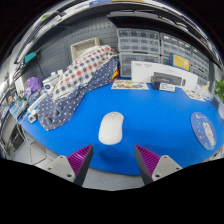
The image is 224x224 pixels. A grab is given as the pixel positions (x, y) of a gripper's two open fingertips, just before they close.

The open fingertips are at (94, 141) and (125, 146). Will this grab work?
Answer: No

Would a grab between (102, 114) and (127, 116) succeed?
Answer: No

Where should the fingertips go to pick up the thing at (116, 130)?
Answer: [[98, 127], [125, 128]]

